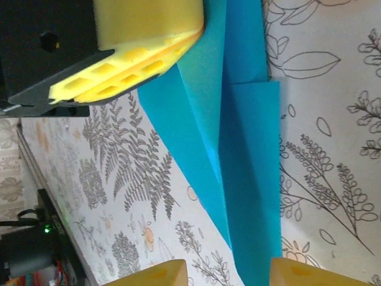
Query: Which direction and how far sideways to align the fingertips with the paper at (x=241, y=173)? Tell me briefly.
Result: Best guess: 0.5 cm to the right.
Query: Which vertical adjustment, up or down in the camera picture, aims the jaws straight at the paper at (x=241, y=173)? Tell me briefly.
Result: Up, as the camera sees it.
Query: how far in front of the tool tip is the paper at (x=241, y=173), along the approach
Answer in a sentence.
Result: It's 3.0 cm.
